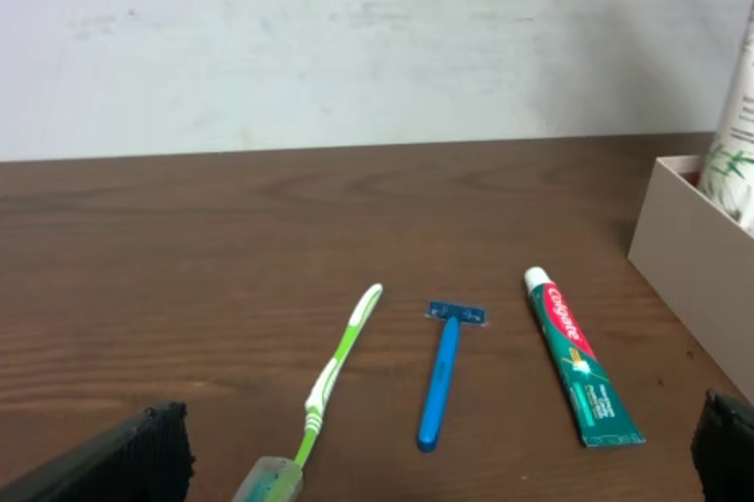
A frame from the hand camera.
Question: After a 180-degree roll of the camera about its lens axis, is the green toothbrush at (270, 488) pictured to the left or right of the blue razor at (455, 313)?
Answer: right

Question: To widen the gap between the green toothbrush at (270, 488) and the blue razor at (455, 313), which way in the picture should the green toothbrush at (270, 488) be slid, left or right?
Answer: left

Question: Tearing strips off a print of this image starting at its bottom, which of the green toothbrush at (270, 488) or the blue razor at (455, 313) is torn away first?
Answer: the green toothbrush

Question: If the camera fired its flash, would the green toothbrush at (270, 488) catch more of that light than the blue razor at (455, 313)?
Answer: yes

